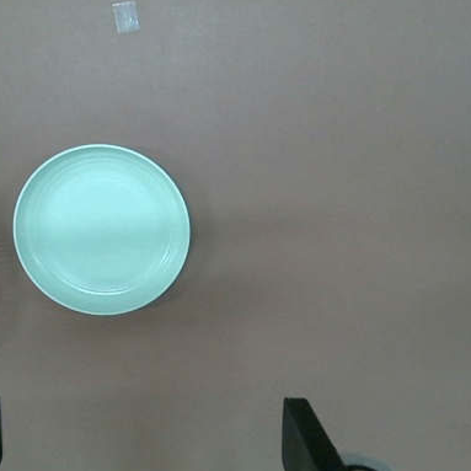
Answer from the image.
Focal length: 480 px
Operator: What is the Euclidean distance between the pale mint-green plate at pixel (102, 229) and the small pale scrap at pixel (127, 22)?
A) 0.230 meters
B) 0.347 meters
Robot: A
Operator: Looking at this photo, what's the depth of the small pale scrap at pixel (127, 22)?
A) 0.512 meters
B) 0.264 meters
Robot: A
Operator: For a 0.5 meters opening, is the pale mint-green plate narrow enough?
A) Yes
B) No
Robot: A
